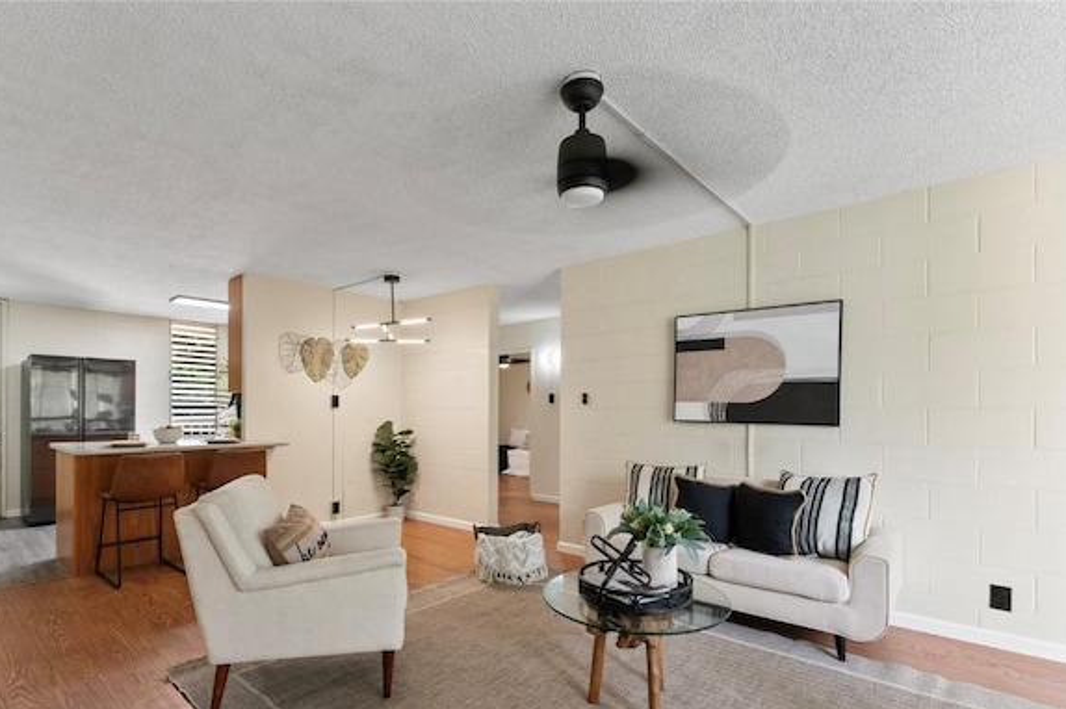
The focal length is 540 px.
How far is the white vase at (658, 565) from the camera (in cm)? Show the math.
Edge pixels: (660, 548), (660, 589)
Physical size ≈ 17.5 cm
Size in the image = 589 − 548 = 41 px
Distance = focal length × physical size ÷ size in the image = 540 × 17.5 ÷ 41 = 230.5 cm
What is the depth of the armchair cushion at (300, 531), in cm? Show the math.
Edge pixels: (262, 536), (328, 536)
Physical size ≈ 30.7 cm
Size in the image = 328 − 262 = 66 px
Distance = focal length × physical size ÷ size in the image = 540 × 30.7 ÷ 66 = 251.2 cm
